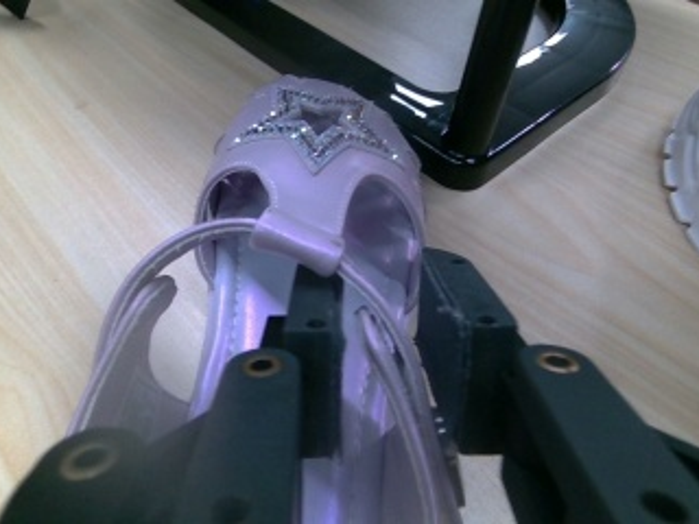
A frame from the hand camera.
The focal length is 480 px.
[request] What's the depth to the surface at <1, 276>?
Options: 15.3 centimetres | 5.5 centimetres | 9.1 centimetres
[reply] 15.3 centimetres
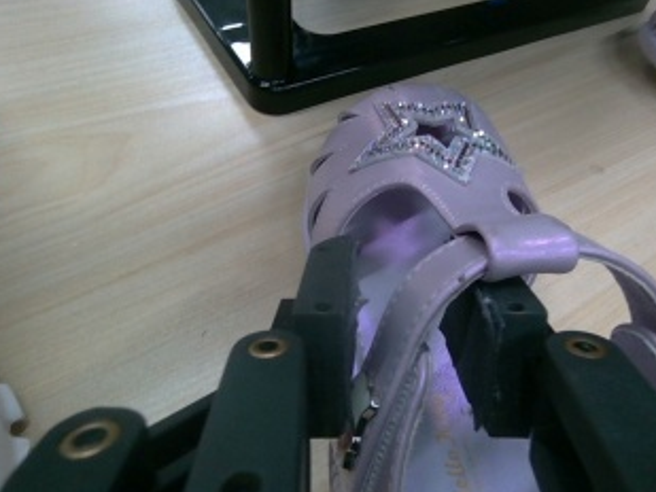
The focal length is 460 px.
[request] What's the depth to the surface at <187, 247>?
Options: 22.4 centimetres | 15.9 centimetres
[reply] 15.9 centimetres
